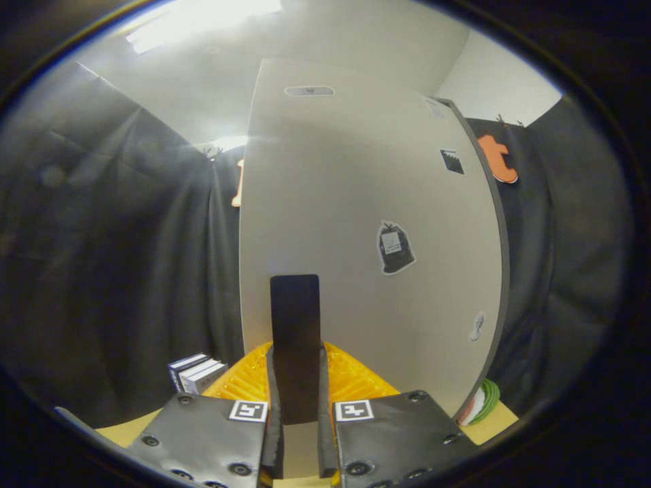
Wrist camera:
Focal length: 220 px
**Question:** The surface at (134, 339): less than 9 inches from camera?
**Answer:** no

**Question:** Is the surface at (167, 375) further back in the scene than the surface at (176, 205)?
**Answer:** no

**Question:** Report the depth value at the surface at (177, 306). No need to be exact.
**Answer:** approx. 28 inches

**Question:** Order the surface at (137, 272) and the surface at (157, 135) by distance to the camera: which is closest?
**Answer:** the surface at (137, 272)

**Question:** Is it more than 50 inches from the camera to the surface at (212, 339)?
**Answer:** no

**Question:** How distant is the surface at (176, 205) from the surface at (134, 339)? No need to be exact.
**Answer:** approx. 25 inches

